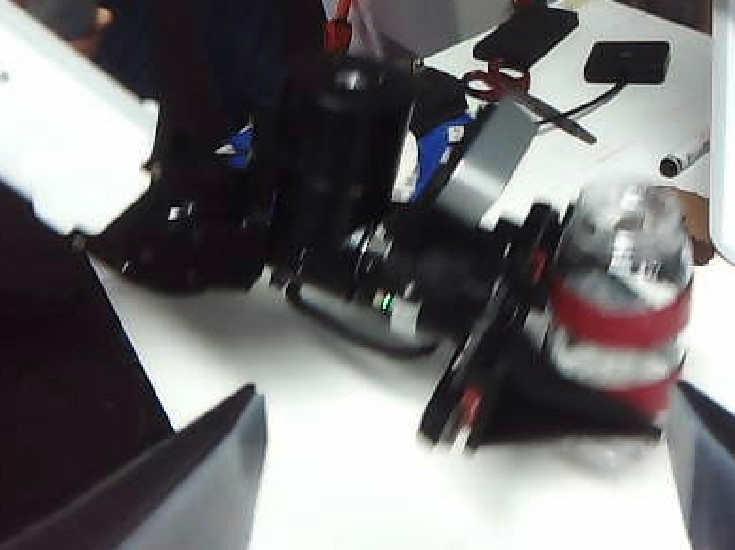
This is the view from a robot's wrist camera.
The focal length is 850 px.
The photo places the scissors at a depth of 84.1 cm.
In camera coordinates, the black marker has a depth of 67.9 cm.
